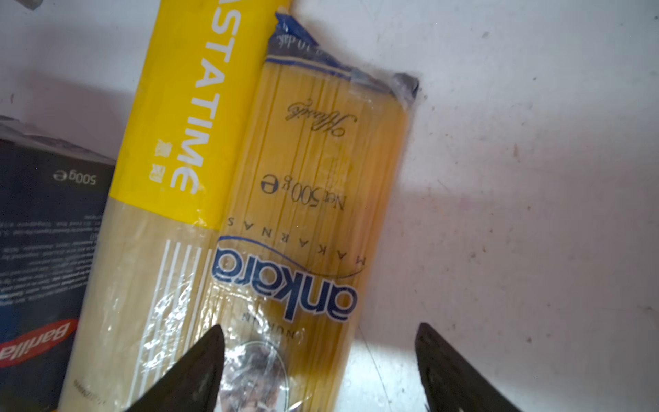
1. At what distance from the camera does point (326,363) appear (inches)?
4.5
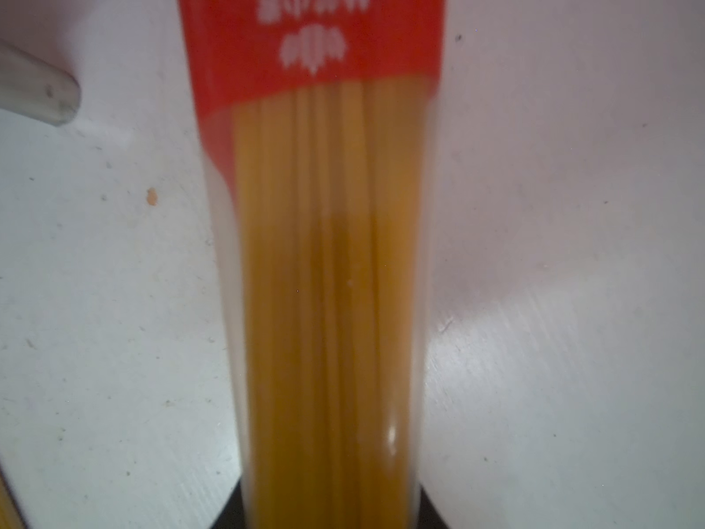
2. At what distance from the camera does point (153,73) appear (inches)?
5.0
